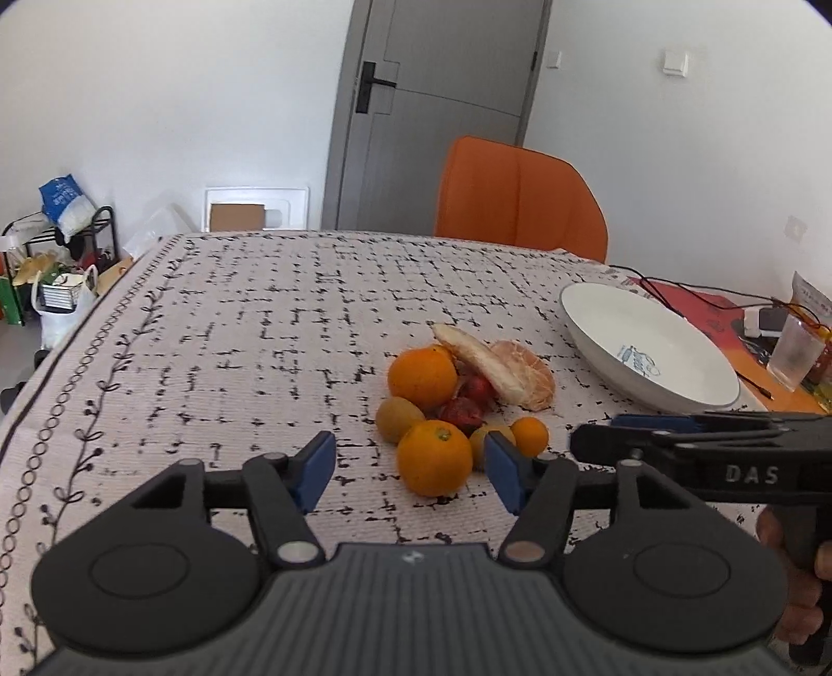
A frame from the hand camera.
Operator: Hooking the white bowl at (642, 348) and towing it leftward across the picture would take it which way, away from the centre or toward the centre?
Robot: toward the centre
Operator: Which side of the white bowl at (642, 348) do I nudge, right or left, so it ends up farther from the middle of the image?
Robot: left
